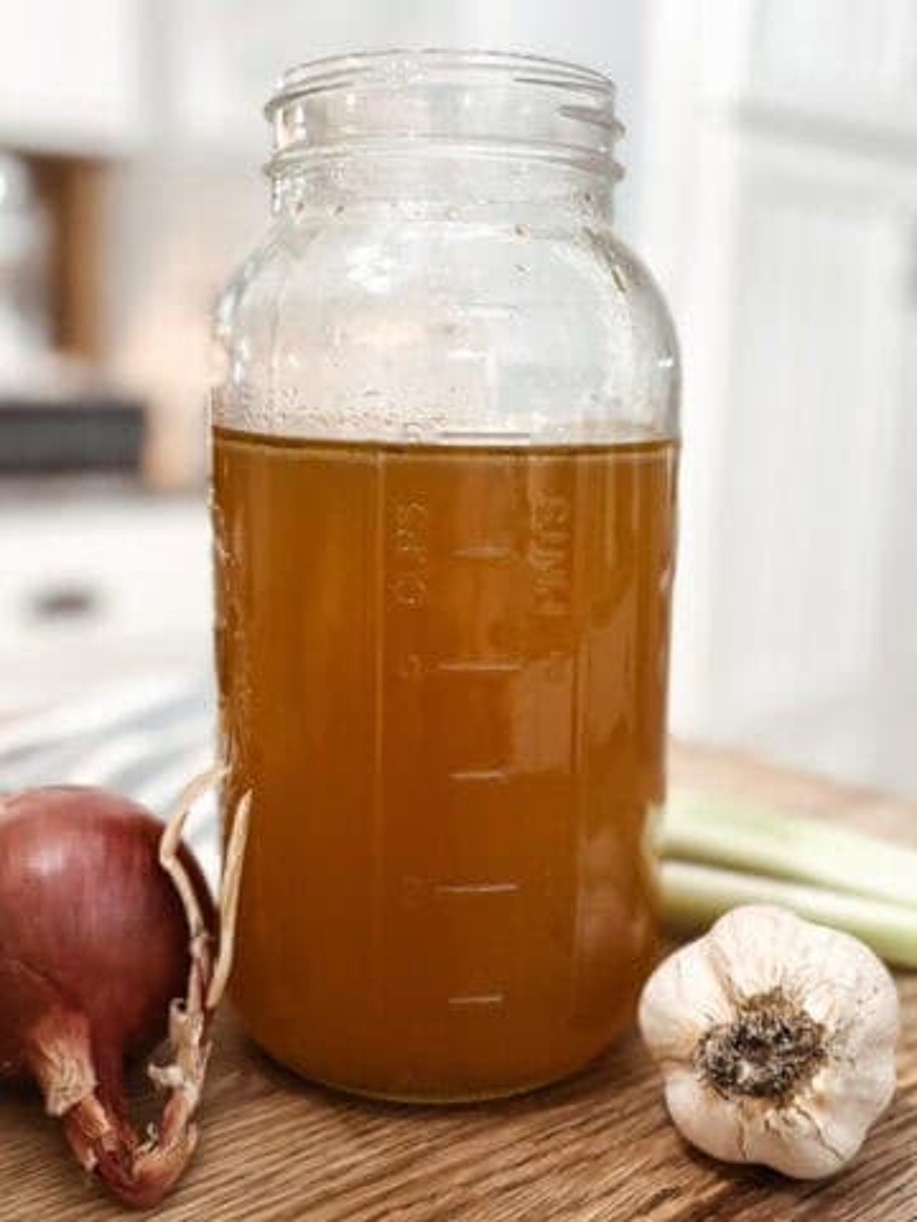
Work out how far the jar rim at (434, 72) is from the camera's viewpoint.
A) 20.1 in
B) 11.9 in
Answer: A) 20.1 in
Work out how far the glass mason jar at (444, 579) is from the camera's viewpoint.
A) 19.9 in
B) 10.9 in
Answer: A) 19.9 in
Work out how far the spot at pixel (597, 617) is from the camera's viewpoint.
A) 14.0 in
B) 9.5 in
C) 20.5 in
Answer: C) 20.5 in
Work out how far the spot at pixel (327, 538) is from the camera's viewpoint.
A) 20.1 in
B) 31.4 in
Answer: A) 20.1 in
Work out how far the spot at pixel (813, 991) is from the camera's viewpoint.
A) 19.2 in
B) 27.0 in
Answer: A) 19.2 in
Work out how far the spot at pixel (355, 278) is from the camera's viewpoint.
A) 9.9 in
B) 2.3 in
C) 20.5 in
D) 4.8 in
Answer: C) 20.5 in
